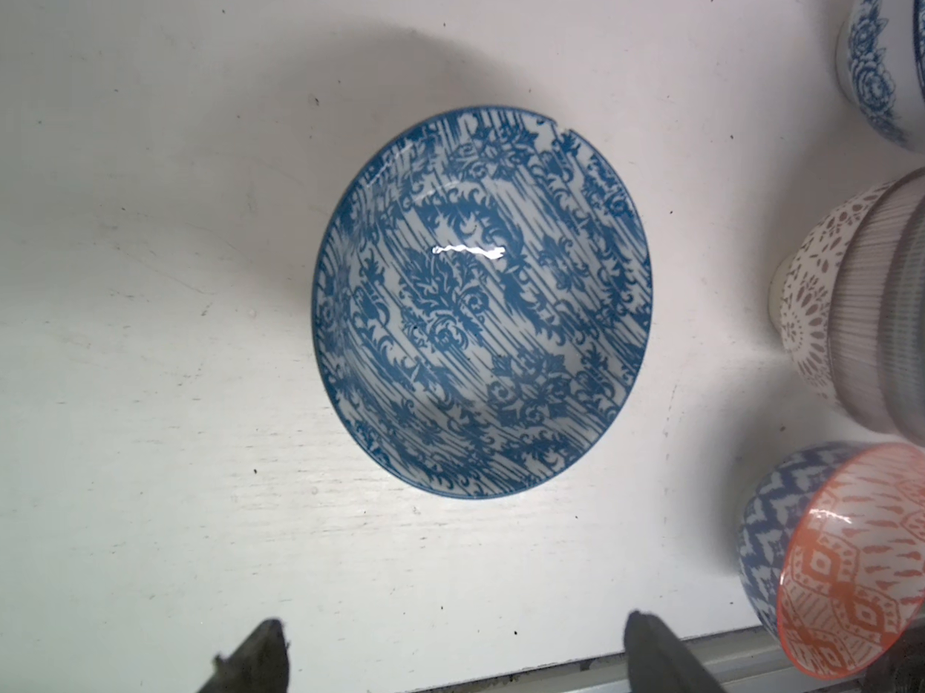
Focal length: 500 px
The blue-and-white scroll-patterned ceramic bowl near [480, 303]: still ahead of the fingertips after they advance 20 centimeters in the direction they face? No
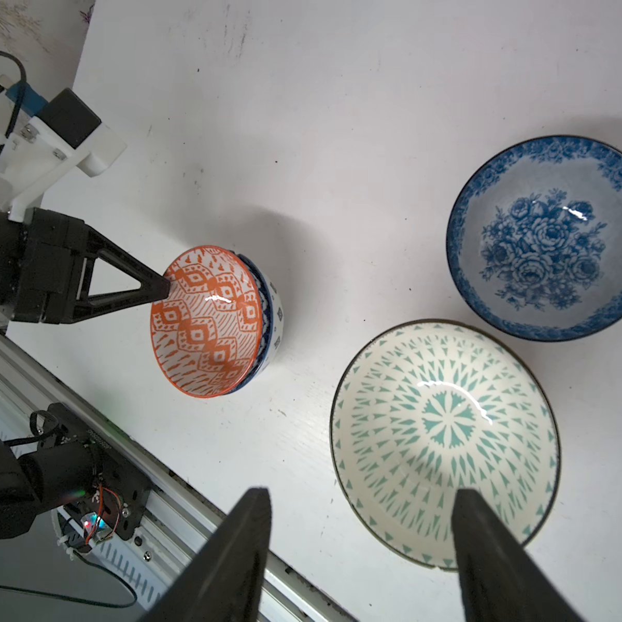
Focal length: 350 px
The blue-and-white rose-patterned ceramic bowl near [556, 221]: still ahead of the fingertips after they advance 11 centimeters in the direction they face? Yes
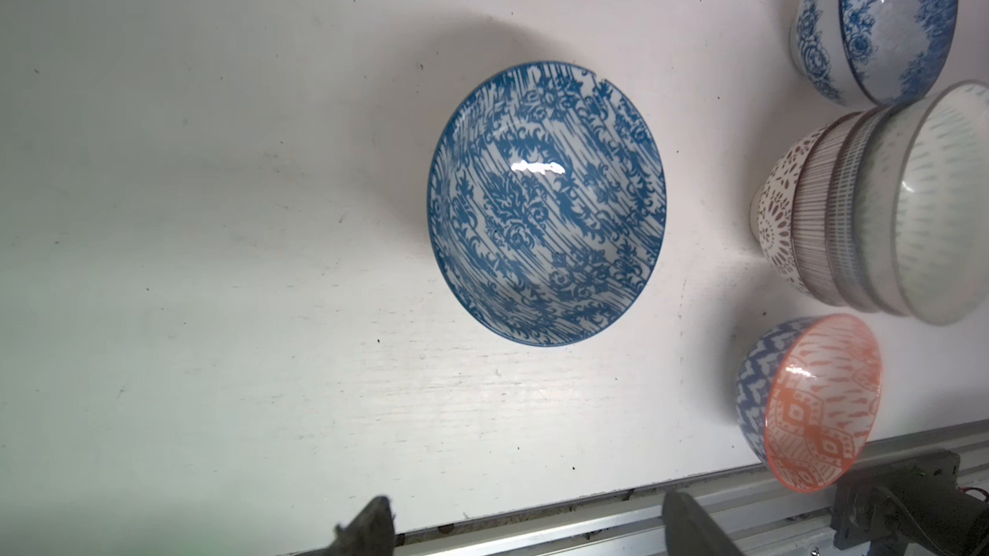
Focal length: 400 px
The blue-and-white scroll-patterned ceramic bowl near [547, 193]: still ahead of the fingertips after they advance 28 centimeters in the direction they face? No
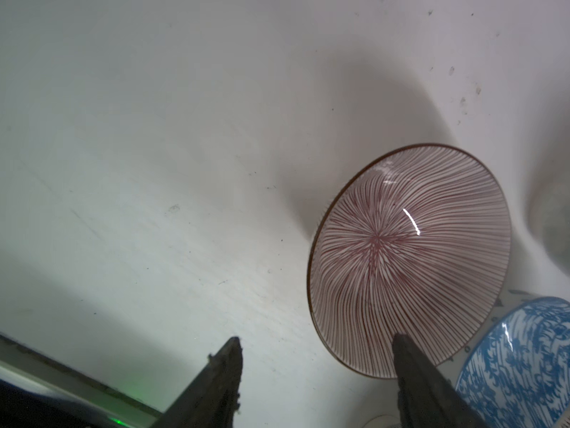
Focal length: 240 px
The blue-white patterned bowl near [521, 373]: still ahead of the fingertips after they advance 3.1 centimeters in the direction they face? Yes
